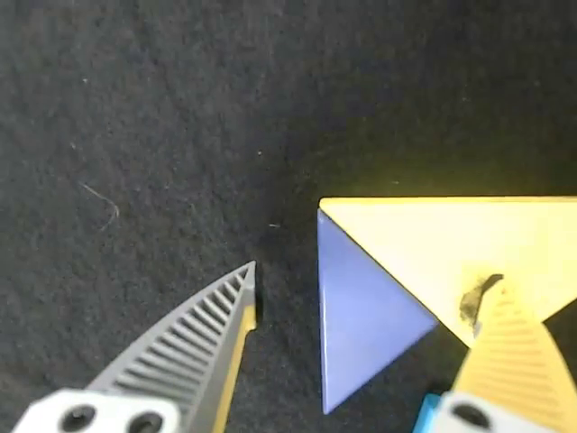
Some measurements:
I'd like the distance from the camera to the spot at [358, 172]. Use centimetres. 10.9 cm.
Need depth of the purple triangle near [361, 311] from the camera. Use centimetres. 11.7 cm.
distance camera the yellow triangle near [434, 234]
Use centimetres. 10.9 cm.
Estimate the distance from the camera to the spot at [32, 399]. Use centimetres. 14.7 cm.
Camera distance of the spot at [117, 225] (centimetres)? 12.3 cm.
Compute the norm of the vector from the purple triangle near [361, 311] to the yellow triangle near [434, 234]. Use centimetres. 3.0 cm.
What depth would a depth sensor at the camera report for the spot at [401, 270] (centimetres)? 11.3 cm.
